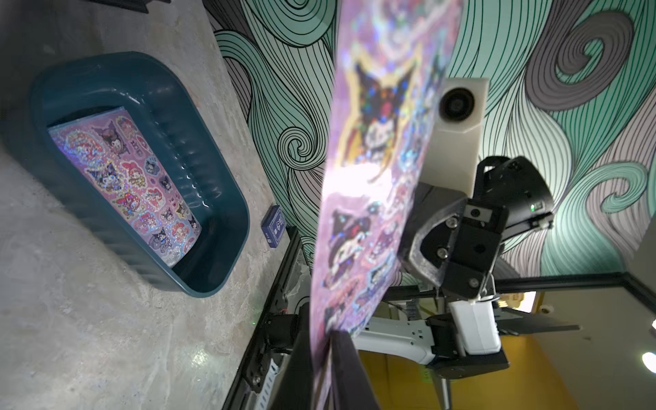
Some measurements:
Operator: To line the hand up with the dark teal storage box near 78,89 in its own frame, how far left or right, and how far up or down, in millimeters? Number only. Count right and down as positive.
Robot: -238, -85
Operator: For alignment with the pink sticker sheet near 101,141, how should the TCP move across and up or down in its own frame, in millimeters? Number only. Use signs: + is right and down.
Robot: -226, -40
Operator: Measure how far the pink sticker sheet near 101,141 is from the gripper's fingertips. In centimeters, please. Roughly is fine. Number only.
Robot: 29
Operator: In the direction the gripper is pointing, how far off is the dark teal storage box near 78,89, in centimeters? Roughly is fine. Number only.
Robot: 19
